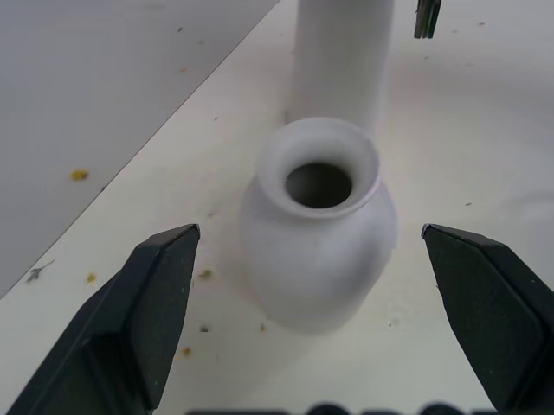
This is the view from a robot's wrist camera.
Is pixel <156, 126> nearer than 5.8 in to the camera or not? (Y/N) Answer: N.
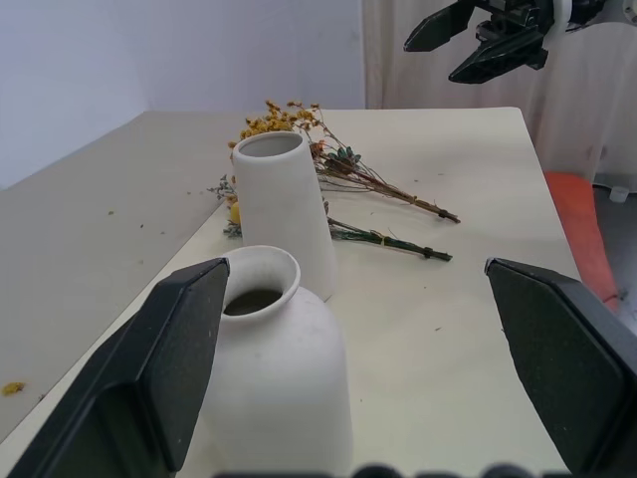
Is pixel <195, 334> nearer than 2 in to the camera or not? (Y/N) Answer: N.
